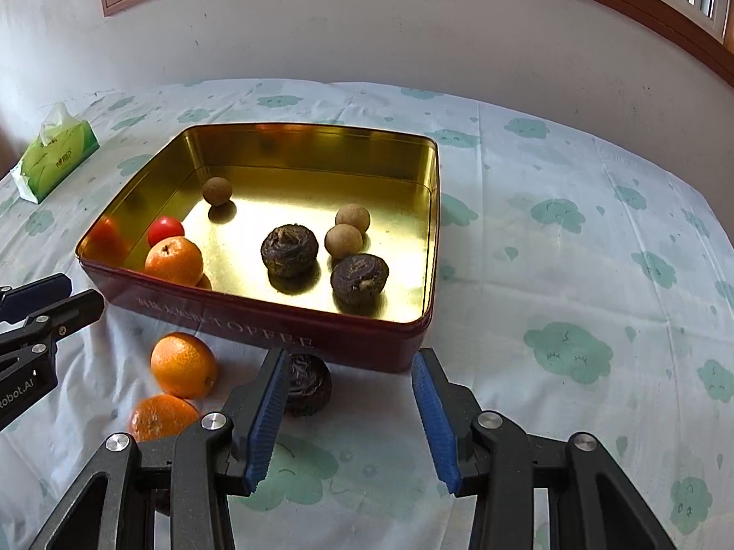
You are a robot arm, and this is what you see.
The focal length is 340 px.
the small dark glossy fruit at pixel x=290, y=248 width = 3.8 cm.
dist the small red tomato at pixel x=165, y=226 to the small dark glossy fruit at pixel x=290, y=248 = 10.2 cm.
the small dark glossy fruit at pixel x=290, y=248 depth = 21.0 cm.
